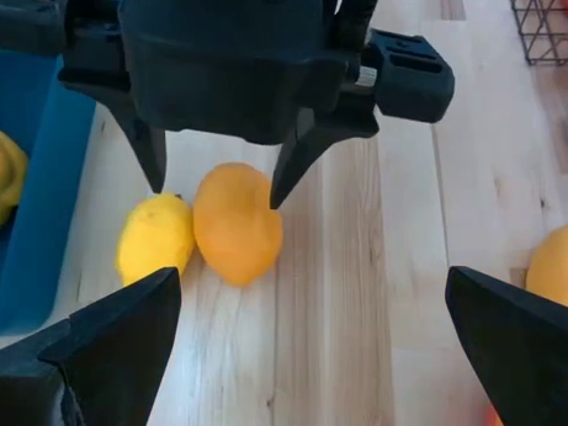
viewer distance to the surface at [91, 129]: 31.6 centimetres.
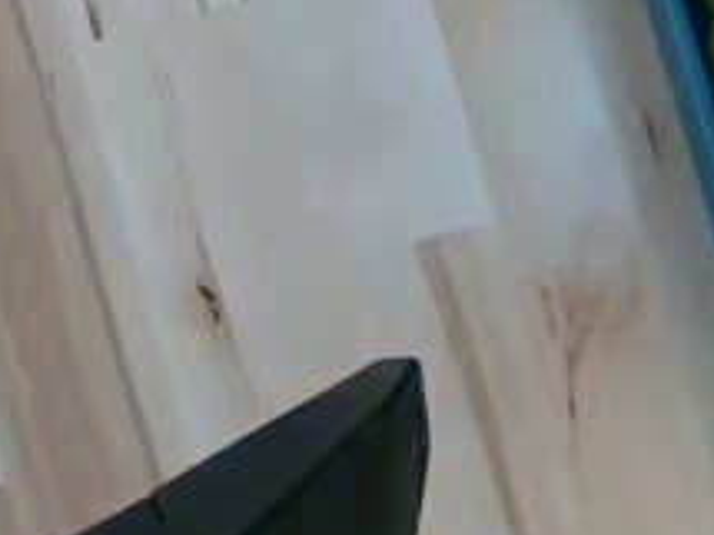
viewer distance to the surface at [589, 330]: 26.9 centimetres.
